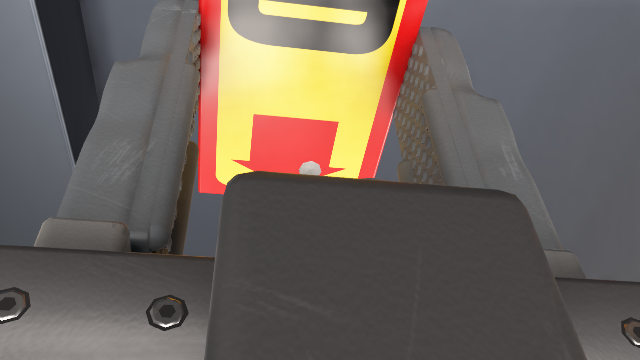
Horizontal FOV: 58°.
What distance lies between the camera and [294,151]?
6.80 inches

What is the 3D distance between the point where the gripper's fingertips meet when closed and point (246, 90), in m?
0.018

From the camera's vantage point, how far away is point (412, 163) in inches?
5.56

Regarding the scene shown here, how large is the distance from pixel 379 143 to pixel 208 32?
0.059 m

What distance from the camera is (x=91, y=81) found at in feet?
0.952

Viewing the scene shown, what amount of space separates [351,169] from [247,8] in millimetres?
61

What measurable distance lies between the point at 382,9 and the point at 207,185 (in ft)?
0.255

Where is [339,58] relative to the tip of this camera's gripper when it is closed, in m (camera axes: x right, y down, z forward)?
(0.009, 0.001, -0.004)

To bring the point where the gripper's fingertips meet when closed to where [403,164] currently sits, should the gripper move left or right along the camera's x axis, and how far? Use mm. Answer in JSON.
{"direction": "right", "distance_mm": 25}

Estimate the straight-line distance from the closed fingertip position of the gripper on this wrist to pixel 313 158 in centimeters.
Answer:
3.3

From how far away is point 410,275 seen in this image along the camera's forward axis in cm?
5.0

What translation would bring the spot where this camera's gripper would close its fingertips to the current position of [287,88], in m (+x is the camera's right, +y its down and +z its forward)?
(-0.004, 0.008, 0.002)

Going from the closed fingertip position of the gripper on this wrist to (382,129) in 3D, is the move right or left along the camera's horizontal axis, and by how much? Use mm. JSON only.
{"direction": "right", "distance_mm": 22}

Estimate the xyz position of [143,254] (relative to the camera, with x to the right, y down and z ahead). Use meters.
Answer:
(-0.023, 0.010, 0.074)

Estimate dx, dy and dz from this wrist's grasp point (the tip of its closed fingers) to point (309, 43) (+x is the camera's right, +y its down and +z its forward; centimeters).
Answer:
(0.2, -0.2, -0.8)

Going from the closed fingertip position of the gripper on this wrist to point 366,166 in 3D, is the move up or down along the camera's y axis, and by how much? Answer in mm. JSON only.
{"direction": "down", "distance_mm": 28}

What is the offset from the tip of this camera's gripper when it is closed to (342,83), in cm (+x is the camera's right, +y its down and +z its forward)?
(1.0, 0.6, 0.1)

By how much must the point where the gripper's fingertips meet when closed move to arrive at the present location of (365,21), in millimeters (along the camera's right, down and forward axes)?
(16, -7, -12)

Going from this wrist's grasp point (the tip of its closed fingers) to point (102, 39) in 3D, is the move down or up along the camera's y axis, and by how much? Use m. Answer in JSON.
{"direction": "up", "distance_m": 0.036}

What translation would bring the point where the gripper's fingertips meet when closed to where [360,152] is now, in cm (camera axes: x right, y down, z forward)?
(1.7, 2.4, 1.9)
